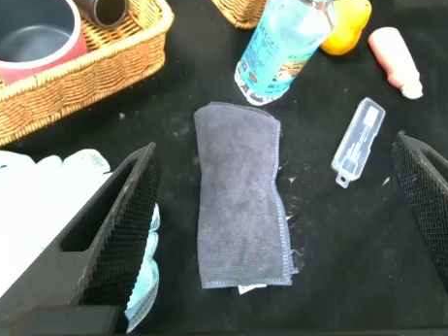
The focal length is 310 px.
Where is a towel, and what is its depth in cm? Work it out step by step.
Location: (238, 195)
Endpoints: (239, 105), (247, 286)
Span in the image = √((247 − 239)² + (286 − 105)²) = 181 px
Real span ≈ 17.5 cm
Depth = focal length × real span / span in the image = 310 × 17.5 / 181 = 30.0 cm
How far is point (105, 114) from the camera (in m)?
0.316
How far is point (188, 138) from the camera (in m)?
0.335
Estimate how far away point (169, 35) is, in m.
0.378
